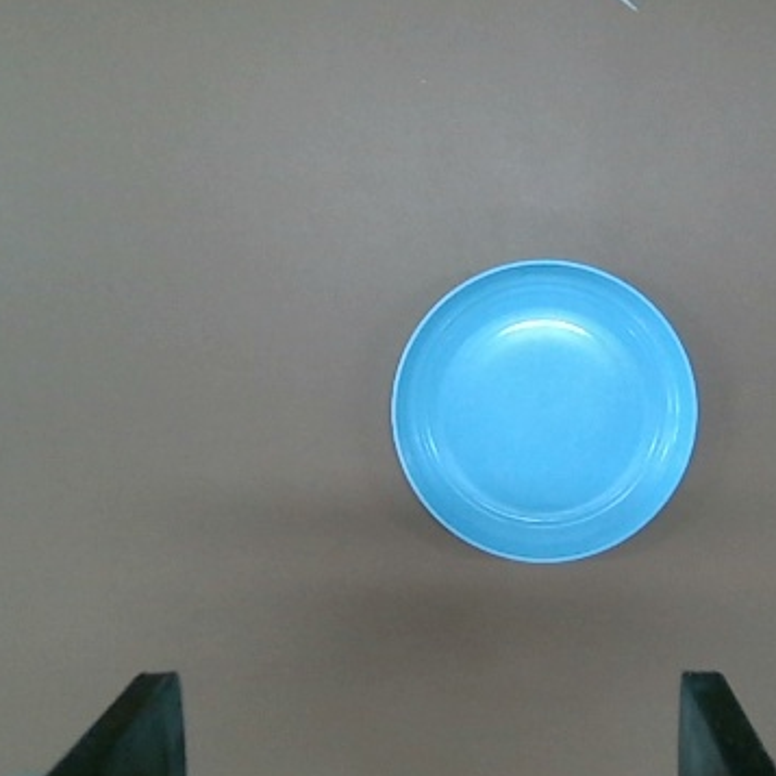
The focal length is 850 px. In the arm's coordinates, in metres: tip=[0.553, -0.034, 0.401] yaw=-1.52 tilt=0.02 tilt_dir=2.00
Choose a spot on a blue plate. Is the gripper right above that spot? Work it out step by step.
Blue plate: pixel (546, 394)
Where the gripper would land: (484, 408)
Offset right in the image ≈ 0.042 m
Offset up in the image ≈ 0.009 m
Image right, in the arm's axes = (cos(yaw), sin(yaw)) = (cos(-1.52), sin(-1.52)) = (0.051, -0.999)
Image up, in the arm's axes = (-sin(yaw), cos(yaw)) = (0.999, 0.051)
Move = offset right × image right + offset up × image up = 0.042 × (0.051, -0.999) + 0.009 × (0.999, 0.051) = (0.011, -0.041) m
Target = tip + move = (0.553, -0.034) + (0.011, -0.041) = (0.564, -0.075) m
Distance to move = √(0.011² + (-0.041)²) = 0.042 m
Lined up (within 0.02 m)? 0.042 ≥ 0.02, so no
